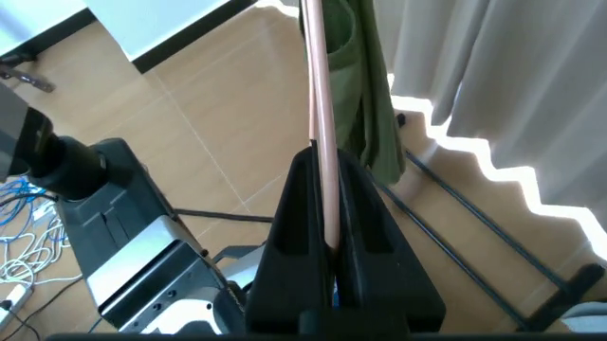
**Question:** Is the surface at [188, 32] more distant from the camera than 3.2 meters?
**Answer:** no

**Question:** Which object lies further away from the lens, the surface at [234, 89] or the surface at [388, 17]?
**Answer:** the surface at [234, 89]

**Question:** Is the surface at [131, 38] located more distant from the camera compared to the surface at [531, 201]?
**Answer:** yes

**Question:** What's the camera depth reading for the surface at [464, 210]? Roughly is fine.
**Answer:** roughly 1.0 meters

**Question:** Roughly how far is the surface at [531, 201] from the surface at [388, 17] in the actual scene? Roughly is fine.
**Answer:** roughly 0.7 meters

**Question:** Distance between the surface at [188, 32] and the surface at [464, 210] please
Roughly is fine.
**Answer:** roughly 1.7 meters

